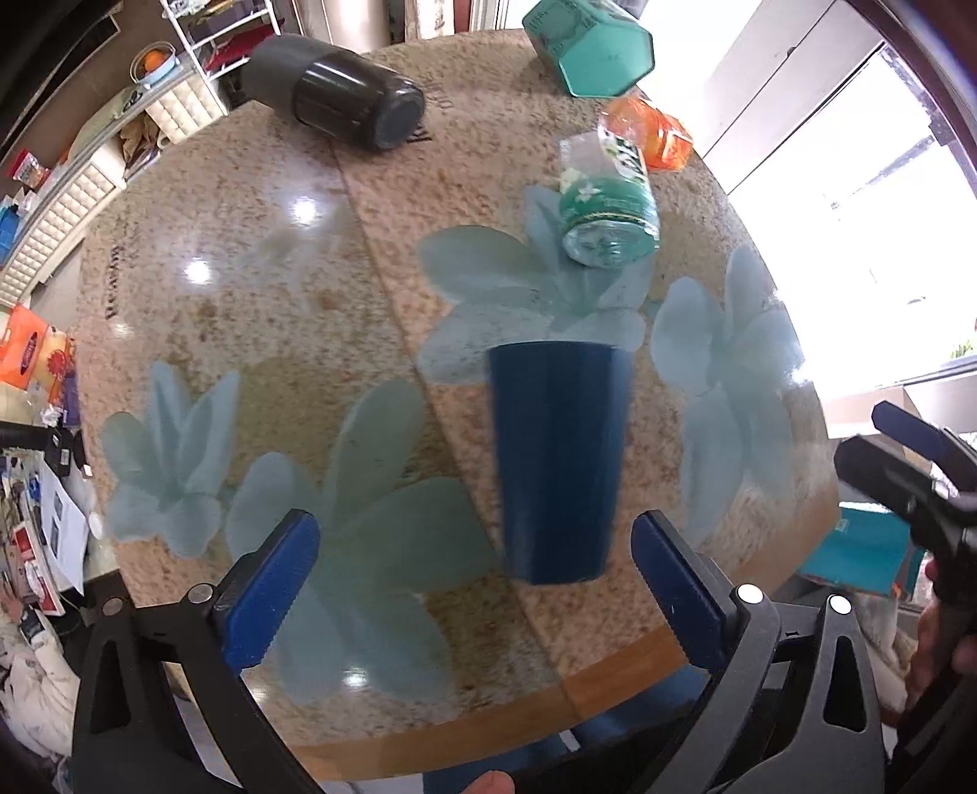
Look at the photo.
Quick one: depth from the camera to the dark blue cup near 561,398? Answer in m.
Measured from the camera, the dark blue cup near 561,398 is 0.16 m away.
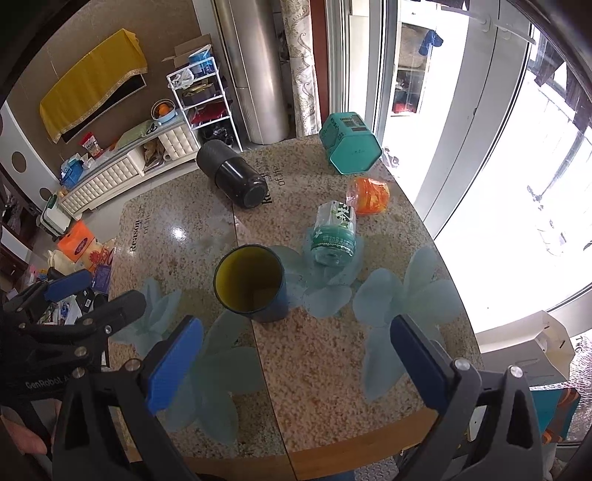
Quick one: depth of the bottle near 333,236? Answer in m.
Measured from the camera, the bottle near 333,236 is 0.30 m away.
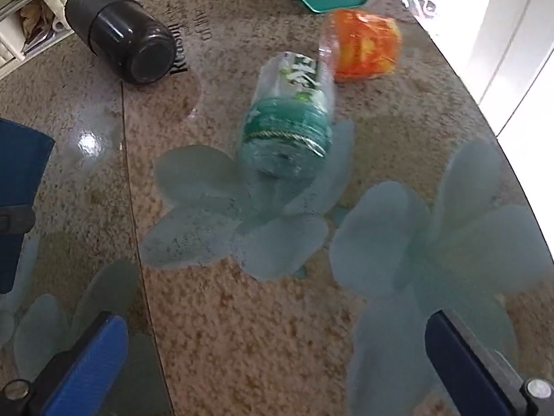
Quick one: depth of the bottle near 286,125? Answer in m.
Measured from the camera, the bottle near 286,125 is 0.23 m away.
